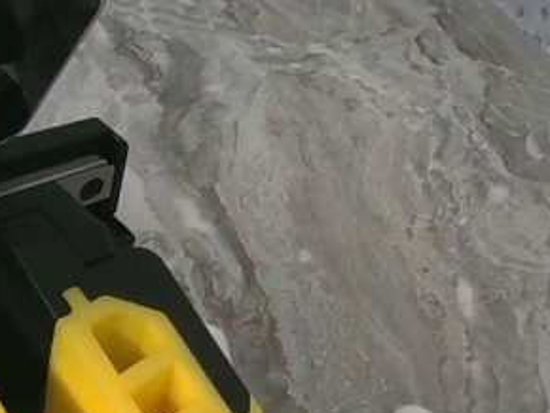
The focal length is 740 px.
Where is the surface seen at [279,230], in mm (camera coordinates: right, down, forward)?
(4, 17, 519)

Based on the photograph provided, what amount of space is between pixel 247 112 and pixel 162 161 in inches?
3.41

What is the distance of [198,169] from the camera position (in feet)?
1.803

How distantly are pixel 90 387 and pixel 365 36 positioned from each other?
596 millimetres

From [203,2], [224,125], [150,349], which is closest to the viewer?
[150,349]

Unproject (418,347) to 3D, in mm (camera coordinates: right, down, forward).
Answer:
(93, 91, 466)

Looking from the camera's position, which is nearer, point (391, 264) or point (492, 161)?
point (391, 264)

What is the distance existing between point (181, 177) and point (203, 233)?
0.178 ft

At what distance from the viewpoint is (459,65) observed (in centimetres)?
67.3

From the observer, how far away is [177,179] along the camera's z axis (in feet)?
1.777

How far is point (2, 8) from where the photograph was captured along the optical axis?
0.090m

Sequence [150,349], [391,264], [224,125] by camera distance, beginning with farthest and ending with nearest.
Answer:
[224,125] > [391,264] > [150,349]

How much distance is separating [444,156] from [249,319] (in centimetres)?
22.5

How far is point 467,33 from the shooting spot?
0.710 metres

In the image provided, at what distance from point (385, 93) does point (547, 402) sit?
297 millimetres

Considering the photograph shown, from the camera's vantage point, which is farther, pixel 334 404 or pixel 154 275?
pixel 334 404

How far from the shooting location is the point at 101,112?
577 mm

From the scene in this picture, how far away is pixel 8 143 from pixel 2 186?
0.011 meters

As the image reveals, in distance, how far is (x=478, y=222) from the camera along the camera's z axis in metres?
0.547

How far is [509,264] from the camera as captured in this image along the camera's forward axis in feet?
1.714

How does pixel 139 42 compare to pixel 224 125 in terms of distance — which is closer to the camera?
pixel 224 125

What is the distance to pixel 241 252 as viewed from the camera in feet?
1.648

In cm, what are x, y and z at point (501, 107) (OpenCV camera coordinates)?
(19.8, -8.6, 64.1)
